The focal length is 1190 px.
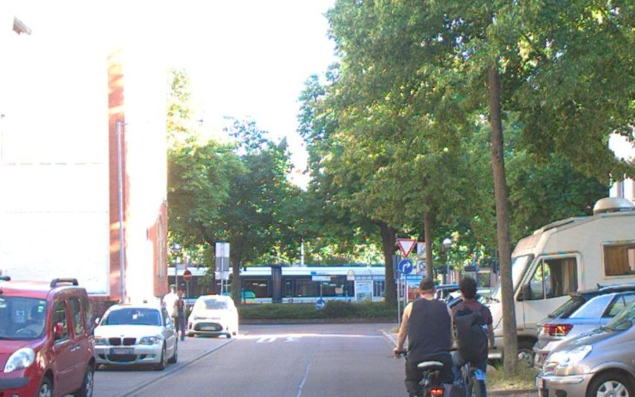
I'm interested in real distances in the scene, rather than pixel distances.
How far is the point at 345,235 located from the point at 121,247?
82.9ft

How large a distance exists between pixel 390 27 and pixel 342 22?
0.98 metres

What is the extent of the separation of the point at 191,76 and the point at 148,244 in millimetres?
10571

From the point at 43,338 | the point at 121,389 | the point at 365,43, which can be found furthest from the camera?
the point at 121,389

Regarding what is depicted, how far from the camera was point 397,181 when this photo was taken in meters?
33.1

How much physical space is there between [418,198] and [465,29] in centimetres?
1261

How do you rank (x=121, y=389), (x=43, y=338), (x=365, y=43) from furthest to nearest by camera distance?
(x=121, y=389), (x=365, y=43), (x=43, y=338)

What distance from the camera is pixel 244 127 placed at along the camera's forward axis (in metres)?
67.9

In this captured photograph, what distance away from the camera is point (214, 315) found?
145 ft

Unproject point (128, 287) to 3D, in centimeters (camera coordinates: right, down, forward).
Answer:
(-691, 312, 4401)

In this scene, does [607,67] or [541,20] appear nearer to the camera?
[541,20]

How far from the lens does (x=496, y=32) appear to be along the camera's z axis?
672 inches

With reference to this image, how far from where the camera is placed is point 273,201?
215 ft

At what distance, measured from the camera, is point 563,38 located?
18.5m

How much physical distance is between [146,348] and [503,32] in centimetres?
1245

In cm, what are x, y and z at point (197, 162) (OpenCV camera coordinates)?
(-554, -157, 5565)

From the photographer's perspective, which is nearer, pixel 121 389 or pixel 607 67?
pixel 607 67

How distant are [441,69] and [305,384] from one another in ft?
20.3

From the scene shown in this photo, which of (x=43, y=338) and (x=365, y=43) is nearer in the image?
(x=43, y=338)

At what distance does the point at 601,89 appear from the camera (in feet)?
60.1

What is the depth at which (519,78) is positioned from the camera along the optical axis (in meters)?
20.5

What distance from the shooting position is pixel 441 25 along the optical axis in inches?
811

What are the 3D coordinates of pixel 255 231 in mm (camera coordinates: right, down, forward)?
(-3440, 1766, 67297)
